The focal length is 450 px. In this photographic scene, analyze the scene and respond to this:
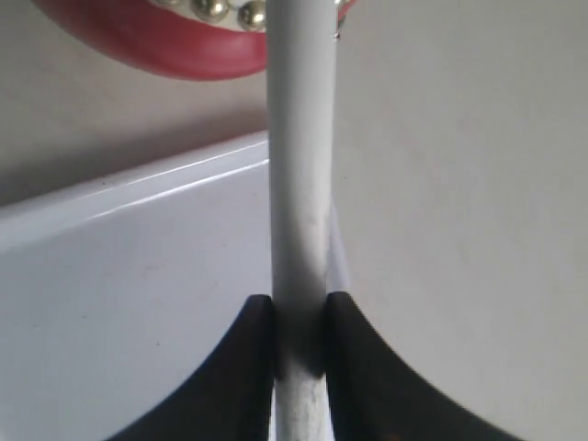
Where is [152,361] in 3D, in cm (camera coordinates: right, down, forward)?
(-7.0, 7.9, 22.7)

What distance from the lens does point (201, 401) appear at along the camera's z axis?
0.071 m

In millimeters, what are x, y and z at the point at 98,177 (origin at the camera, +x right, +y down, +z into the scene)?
(-87, -11, 204)

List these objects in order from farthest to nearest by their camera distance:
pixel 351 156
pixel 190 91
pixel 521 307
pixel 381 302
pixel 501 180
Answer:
pixel 521 307
pixel 501 180
pixel 381 302
pixel 351 156
pixel 190 91

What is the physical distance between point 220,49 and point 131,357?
15.5cm

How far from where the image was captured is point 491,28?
0.309 meters

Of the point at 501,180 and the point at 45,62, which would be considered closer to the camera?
the point at 45,62

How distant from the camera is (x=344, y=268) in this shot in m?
0.277

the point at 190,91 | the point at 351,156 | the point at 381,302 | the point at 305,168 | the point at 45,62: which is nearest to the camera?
the point at 305,168

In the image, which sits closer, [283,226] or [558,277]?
[283,226]

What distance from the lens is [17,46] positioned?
0.191 meters

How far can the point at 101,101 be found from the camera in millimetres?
207

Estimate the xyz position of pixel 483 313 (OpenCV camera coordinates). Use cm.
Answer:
(14.3, 8.3, 34.2)

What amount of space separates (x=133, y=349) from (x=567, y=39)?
366 mm

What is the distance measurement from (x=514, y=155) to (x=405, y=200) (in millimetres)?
103

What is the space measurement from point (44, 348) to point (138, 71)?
13.2 centimetres

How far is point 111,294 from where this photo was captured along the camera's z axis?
0.213 m

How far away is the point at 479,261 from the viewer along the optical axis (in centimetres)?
33.2

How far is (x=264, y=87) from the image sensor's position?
0.240 metres

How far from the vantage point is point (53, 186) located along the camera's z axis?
0.200 m

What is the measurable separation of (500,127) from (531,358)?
0.641 feet

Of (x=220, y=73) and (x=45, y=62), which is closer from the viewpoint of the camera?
(x=220, y=73)

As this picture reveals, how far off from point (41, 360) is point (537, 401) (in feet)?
1.254
